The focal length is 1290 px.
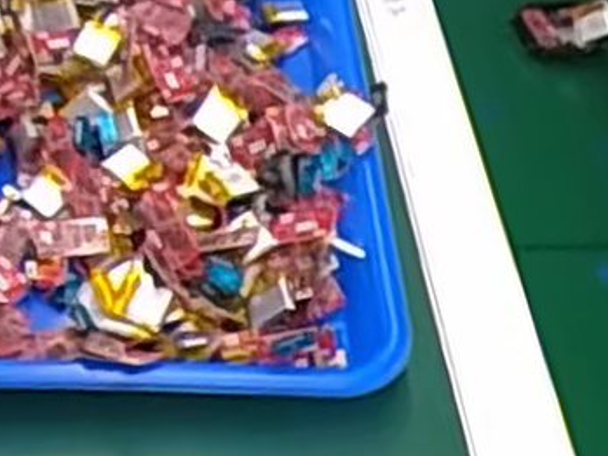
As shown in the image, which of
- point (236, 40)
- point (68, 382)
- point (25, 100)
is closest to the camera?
point (68, 382)

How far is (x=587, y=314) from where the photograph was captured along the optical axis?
570mm

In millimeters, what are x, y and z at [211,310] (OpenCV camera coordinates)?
(-36, 33, 505)

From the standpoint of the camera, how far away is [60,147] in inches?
21.77

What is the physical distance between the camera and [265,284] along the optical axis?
512mm

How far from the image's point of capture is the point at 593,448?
0.561m

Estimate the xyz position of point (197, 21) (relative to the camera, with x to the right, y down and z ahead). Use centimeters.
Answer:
(-5.1, -9.9, 62.0)

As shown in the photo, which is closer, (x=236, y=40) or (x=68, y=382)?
(x=68, y=382)

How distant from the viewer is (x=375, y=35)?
68.6 cm

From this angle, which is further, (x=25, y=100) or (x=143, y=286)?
(x=25, y=100)

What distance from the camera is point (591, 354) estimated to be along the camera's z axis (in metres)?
0.566

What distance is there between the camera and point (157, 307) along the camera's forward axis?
0.499 meters

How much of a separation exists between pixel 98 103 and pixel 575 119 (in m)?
0.252

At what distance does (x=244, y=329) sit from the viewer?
1.653 feet

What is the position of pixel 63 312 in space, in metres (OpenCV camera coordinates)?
(-0.097, 0.034, 0.514)

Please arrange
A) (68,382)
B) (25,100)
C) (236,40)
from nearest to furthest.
1. (68,382)
2. (25,100)
3. (236,40)

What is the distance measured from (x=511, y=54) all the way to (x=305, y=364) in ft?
0.888

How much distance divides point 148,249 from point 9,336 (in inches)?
2.52

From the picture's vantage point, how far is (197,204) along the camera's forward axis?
1.745 ft

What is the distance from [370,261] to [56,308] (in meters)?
0.129

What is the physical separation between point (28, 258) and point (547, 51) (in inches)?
11.97

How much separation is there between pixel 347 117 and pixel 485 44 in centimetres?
16.1
